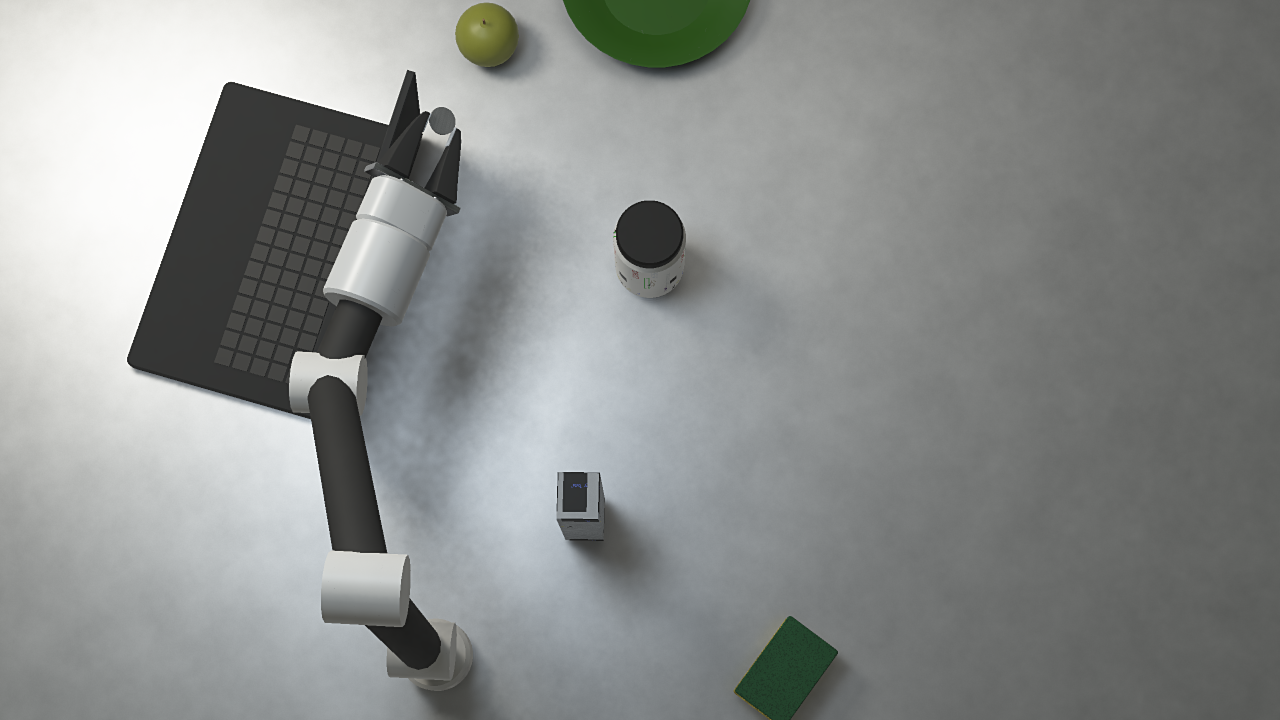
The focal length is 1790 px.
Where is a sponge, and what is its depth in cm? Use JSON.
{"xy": [785, 671], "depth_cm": 172.6}
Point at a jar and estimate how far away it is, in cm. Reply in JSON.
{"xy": [649, 248], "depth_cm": 172.0}
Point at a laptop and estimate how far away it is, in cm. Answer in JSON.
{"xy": [260, 241], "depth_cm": 184.2}
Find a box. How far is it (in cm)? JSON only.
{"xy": [580, 506], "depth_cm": 161.5}
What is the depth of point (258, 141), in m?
1.865
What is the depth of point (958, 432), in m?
1.811
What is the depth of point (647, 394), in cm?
182.0
